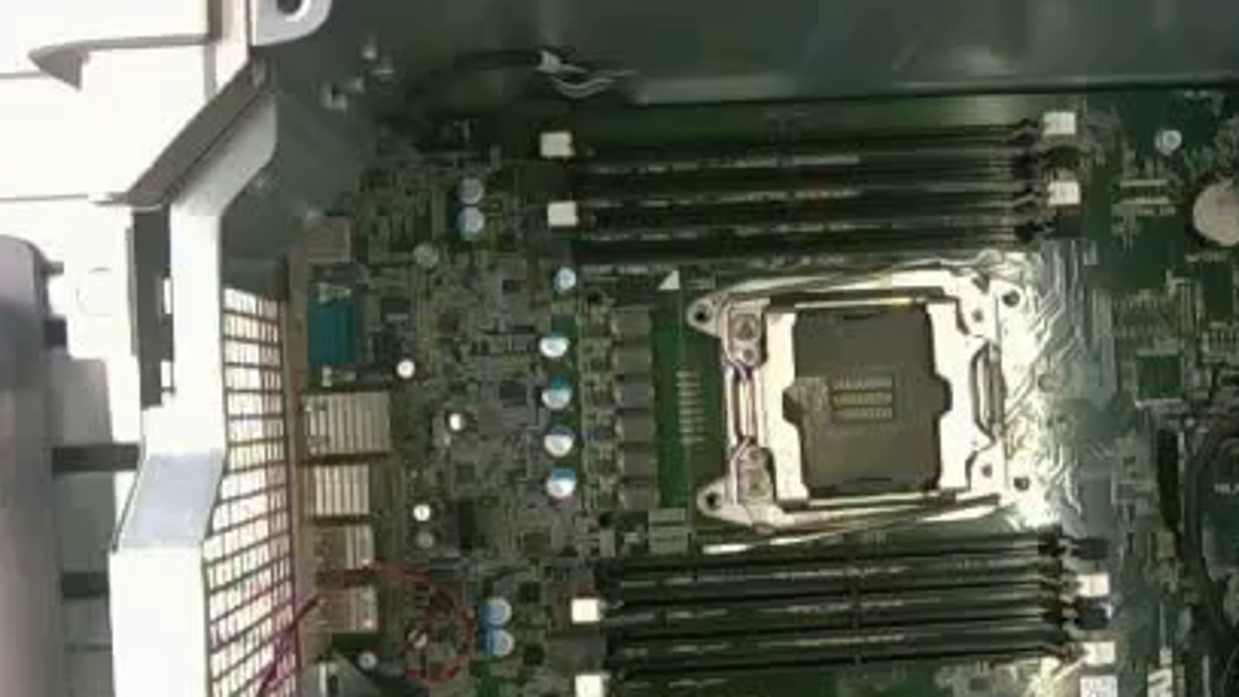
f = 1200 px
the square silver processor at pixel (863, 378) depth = 35.9 centimeters
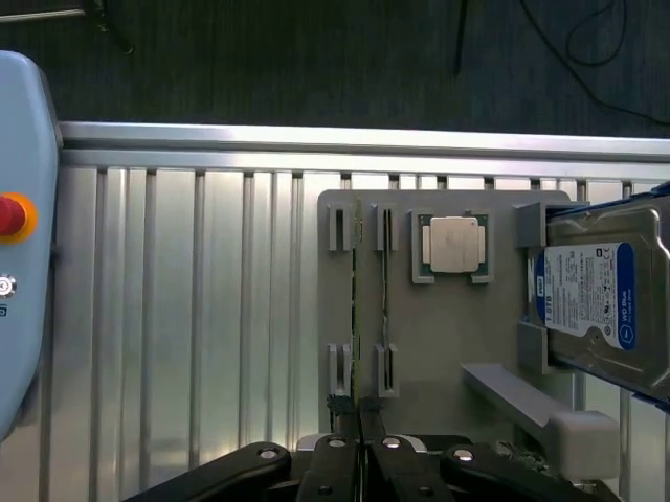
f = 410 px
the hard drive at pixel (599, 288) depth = 24.5 centimeters
